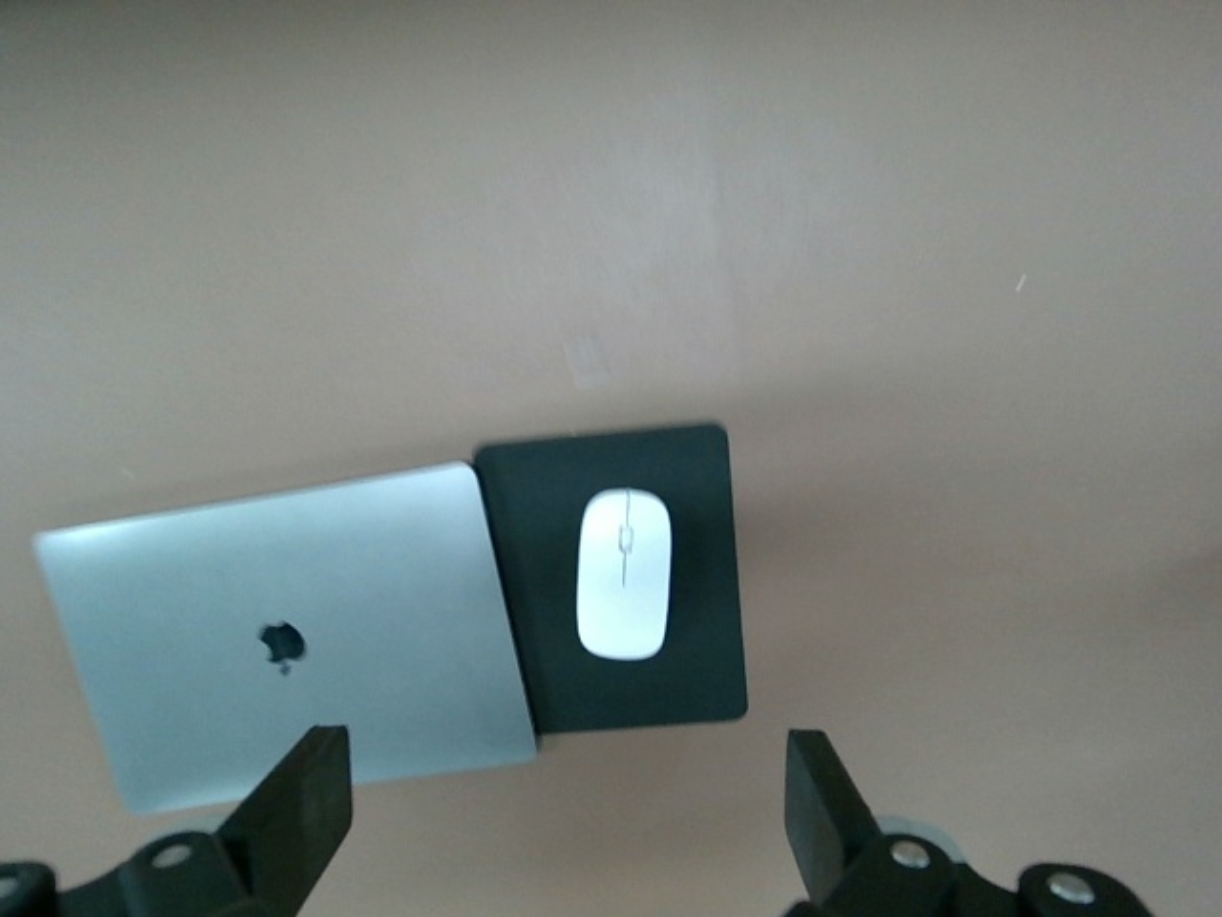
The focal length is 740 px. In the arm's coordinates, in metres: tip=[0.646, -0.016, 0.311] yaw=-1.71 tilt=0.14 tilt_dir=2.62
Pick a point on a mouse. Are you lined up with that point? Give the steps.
Mouse: at (625, 524)
Where the gripper would land: (627, 457)
Offset right in the image: about -0.002 m
Offset up in the image: about -0.042 m
Image right, in the arm's axes = (cos(yaw), sin(yaw)) = (cos(-1.71), sin(-1.71)) = (-0.139, -0.990)
Image up, in the arm's axes = (-sin(yaw), cos(yaw)) = (0.990, -0.139)
Move = offset right * image right + offset up * image up = -0.002 * (-0.139, -0.990) + (-0.042) * (0.990, -0.139) = (-0.041, 0.008) m
New position = tip + move = (0.646, -0.016) + (-0.041, 0.008) = (0.605, -0.008) m
Distance to move = sqrt((-0.041)^2 + 0.008^2) = 0.042 m
Lined up (within 0.02 m)? 0.042 >= 0.02, so no
